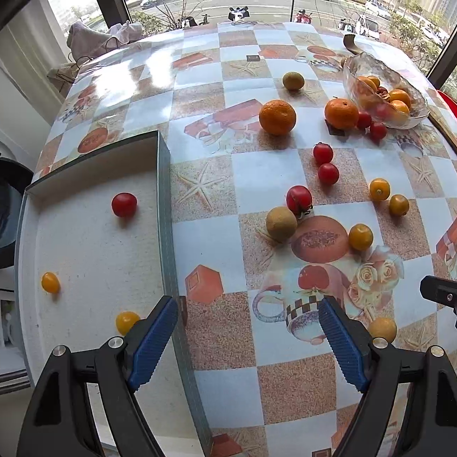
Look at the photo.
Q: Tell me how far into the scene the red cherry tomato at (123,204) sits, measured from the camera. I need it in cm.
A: 16.9 centimetres
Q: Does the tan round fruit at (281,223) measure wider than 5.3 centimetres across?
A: no
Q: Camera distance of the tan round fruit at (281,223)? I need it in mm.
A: 163 millimetres
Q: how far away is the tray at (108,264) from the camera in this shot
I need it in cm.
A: 17.2 centimetres
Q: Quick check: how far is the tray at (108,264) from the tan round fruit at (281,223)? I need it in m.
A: 0.161 metres
